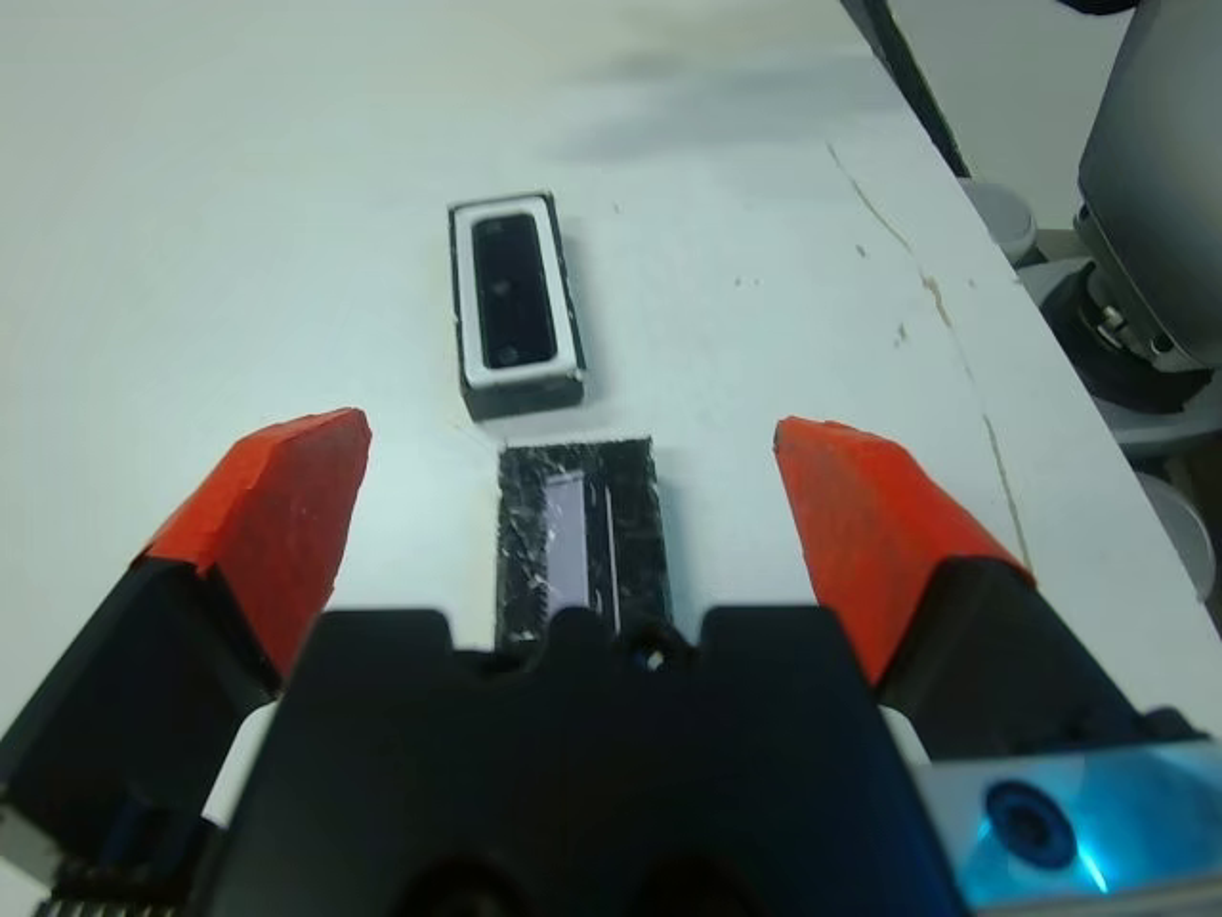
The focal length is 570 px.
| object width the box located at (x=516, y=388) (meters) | 0.050 |
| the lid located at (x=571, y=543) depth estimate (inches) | 7.5 |
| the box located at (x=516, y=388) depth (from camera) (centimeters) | 23.8 |
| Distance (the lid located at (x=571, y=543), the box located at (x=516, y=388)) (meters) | 0.080 |
